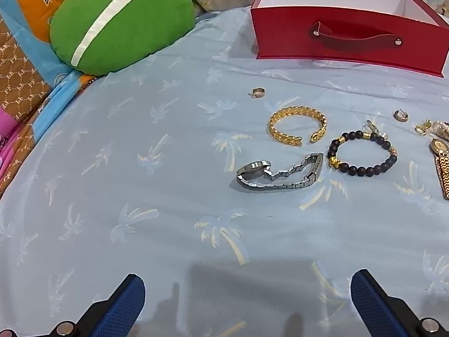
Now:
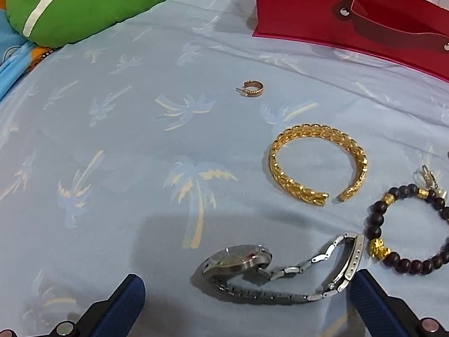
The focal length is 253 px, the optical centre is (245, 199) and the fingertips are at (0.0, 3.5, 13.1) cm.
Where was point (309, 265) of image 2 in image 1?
[294, 170]
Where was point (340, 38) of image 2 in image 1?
[317, 52]
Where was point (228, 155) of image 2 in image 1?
[246, 128]
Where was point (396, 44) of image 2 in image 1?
[357, 49]
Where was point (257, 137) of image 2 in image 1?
[262, 118]
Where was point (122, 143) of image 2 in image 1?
[180, 129]
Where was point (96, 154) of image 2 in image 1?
[163, 136]
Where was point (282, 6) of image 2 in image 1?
[273, 36]
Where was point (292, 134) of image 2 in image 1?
[282, 114]
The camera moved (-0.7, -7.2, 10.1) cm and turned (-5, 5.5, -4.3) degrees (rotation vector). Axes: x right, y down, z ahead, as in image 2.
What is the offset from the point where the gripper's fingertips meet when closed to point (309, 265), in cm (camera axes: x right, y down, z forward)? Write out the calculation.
Match in image 1: (294, 170)
Lens distortion: small
With the camera's turn undone = (294, 170) rotated by (5, -5.5, 4.3) degrees = (273, 151)
Shift in y = 151 − 265 = -114 px
Pixels from centre = 151 − 199 = -48 px
Depth = (focal length × move down − pixels from centre × move ahead) ÷ shift = (253 × (-7.2) − (-48) × 10.1) ÷ (-114) = (-1821.6 − (-484.8)) ÷ (-114) = -1336.8 ÷ (-114) = 11.7 cm
Right of the camera ≈ 3.1 cm
Down from the camera ≈ 3.2 cm
Offset = (right, down, depth) − fingertips = (3.1, 3.2, 11.7) − (0.0, 3.5, 13.1) = (3.1, -0.3, -1.4) cm
Between the fingers? maybe
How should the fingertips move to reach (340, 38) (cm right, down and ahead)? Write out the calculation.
Match in image 1: (317, 52)
Lens distortion: large, but it mostly cancels out here
With the camera's turn undone = (317, 52) rotated by (5, -5.5, 4.3) degrees = (306, 30)
Shift in x = 306 − 340 = -34 px
Pixels from centre = 306 − 245 = 61 px
Depth = (focal length × move right − pixels from centre × move ahead) ÷ shift = (253 × (-0.7) − 61 × 10.1) ÷ (-34) = (-177.1 − 616.1) ÷ (-34) = -793.2 ÷ (-34) = 23.3 cm
Right of the camera ≈ 10.9 cm
Down from the camera ≈ -18.5 cm
Offset = (right, down, depth) − fingertips = (10.9, -18.5, 23.3) − (0.0, 3.5, 13.1) = (10.9, -22.0, 10.2) cm
Between the fingers? no
